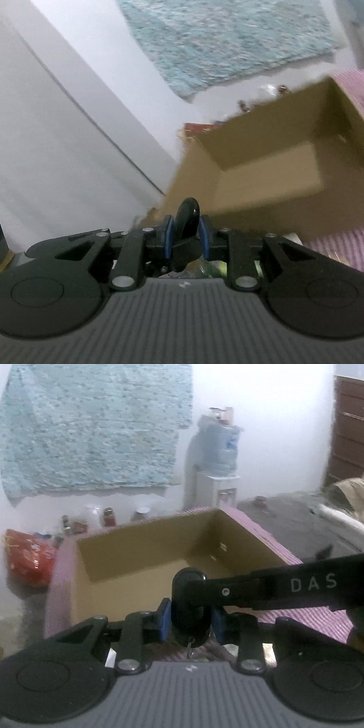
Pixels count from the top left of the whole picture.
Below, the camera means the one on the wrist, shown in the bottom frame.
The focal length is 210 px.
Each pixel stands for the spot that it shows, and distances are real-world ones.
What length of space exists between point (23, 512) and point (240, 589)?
1.595m

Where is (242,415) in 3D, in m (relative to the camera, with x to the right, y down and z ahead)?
(0.506, -1.131, 1.512)

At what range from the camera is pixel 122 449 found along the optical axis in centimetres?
130.0

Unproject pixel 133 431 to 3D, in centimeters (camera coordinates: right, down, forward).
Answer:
(-33.7, -78.2, 126.3)

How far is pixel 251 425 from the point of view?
159.6cm

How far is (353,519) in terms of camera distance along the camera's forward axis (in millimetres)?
576

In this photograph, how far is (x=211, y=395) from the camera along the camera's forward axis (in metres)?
1.331

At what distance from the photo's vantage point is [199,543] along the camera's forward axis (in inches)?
18.62

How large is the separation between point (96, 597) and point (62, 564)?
169 mm

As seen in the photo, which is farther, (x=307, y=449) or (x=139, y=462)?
(x=307, y=449)

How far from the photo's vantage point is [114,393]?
1070 millimetres

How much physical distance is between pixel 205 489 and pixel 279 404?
122.8cm

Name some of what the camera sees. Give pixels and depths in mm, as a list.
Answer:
- open cardboard box [138, 560]: 430 mm

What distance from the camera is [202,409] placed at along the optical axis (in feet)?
4.485

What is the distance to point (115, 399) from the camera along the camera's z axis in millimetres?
1097

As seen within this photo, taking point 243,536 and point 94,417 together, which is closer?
point 243,536

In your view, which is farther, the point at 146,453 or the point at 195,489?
the point at 195,489

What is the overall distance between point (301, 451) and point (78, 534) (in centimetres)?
242.1
